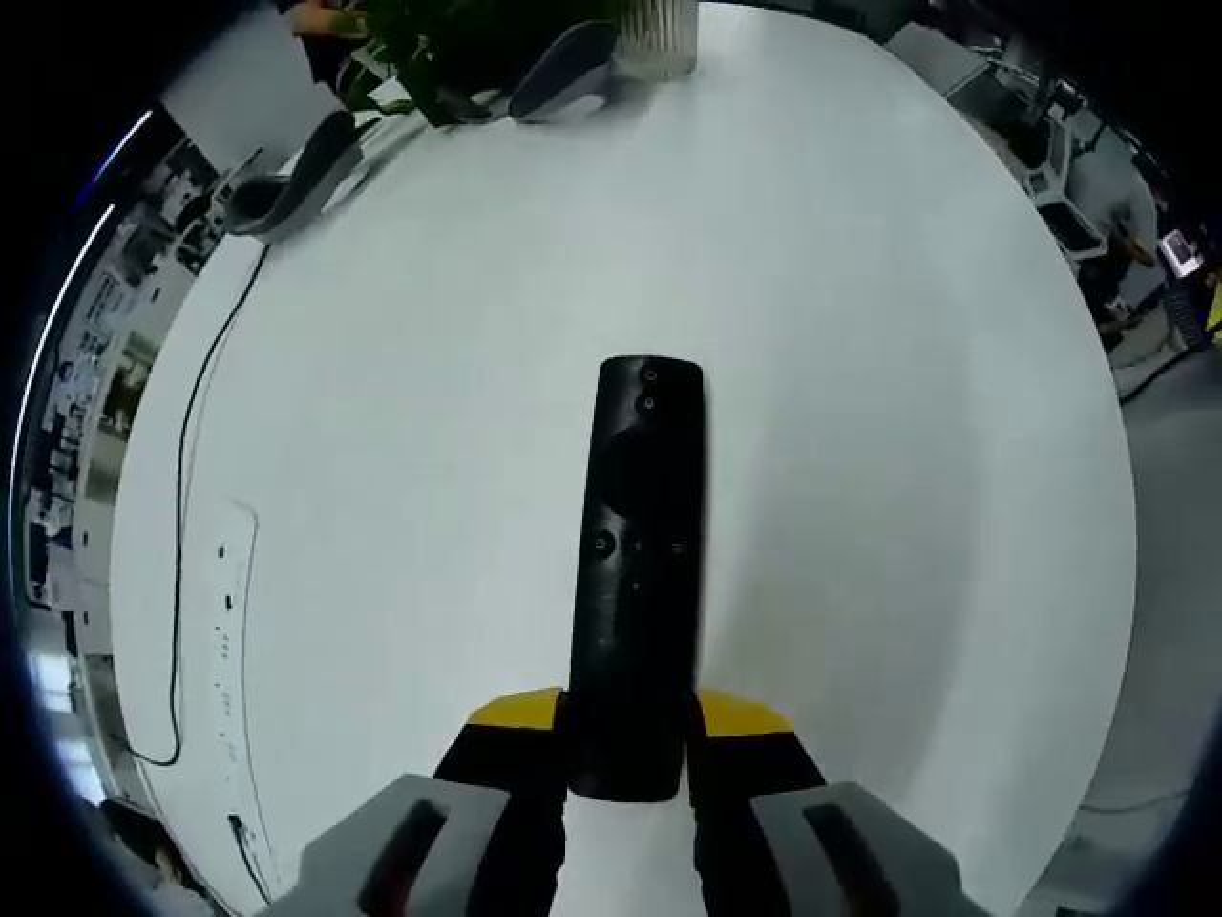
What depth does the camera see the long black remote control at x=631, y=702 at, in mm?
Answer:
103 millimetres
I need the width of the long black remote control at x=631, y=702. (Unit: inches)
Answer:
1.4 inches
